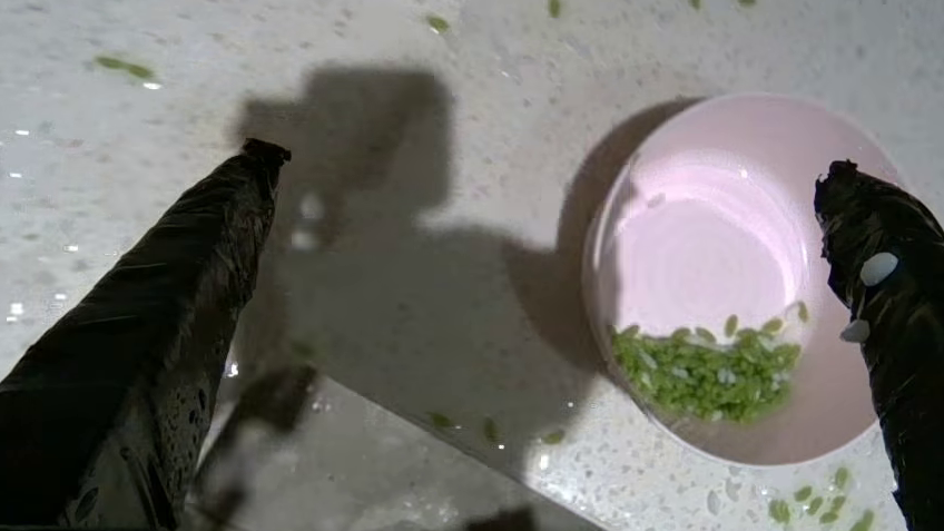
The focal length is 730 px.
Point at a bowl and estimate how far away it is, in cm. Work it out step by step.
Position in the image: (705, 234)
Edges: (718, 458), (752, 93)
Size in pixels = sqrt((752 - 718)^2 + (458 - 93)^2) = 367 px
Physical size ≈ 14.3 cm
Distance = focal length * physical size / size in pixels = 730 * 14.3 / 367 = 28.4 cm
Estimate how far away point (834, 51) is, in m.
0.331
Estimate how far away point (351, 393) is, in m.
0.263
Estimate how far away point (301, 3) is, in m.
0.271
